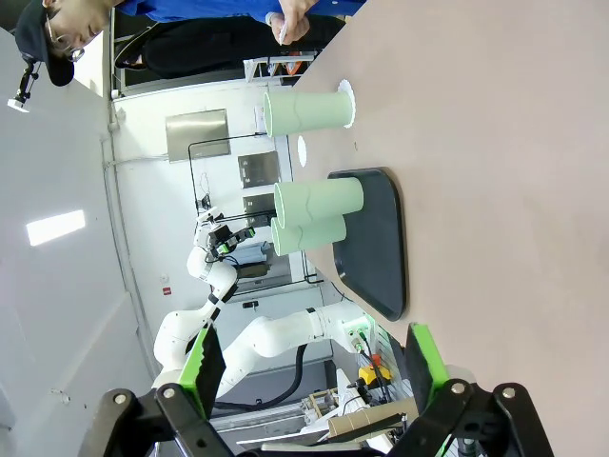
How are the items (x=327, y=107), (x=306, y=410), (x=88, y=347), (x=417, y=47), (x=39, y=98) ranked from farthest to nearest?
(x=306, y=410) → (x=88, y=347) → (x=39, y=98) → (x=327, y=107) → (x=417, y=47)

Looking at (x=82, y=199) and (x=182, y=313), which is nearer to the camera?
(x=182, y=313)

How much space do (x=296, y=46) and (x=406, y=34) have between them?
7.229 ft

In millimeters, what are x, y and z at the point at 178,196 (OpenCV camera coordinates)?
(-1610, -543, 4083)

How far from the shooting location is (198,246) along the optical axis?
1066mm

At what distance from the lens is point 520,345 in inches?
11.85

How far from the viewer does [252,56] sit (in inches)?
85.65

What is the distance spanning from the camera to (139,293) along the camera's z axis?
4103 millimetres

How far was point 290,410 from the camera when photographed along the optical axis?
3.783m

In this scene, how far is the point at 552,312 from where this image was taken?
0.841 feet

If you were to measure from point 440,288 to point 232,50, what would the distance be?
218.5cm

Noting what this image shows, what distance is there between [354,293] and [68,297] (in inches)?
107.03

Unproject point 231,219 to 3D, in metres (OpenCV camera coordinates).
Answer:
(-0.958, -0.261, 4.289)

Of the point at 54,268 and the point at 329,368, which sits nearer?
the point at 54,268

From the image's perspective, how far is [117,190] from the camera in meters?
3.836

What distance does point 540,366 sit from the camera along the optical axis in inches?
10.70

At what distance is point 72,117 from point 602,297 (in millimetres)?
3785

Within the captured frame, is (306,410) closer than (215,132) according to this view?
Yes

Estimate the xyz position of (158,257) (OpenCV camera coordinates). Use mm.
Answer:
(-1895, 221, 4112)

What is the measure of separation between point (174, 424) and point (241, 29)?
2.369m

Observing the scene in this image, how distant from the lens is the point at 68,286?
2.448 m

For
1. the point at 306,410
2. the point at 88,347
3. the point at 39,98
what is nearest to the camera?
the point at 39,98

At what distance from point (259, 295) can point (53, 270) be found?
2.698 metres
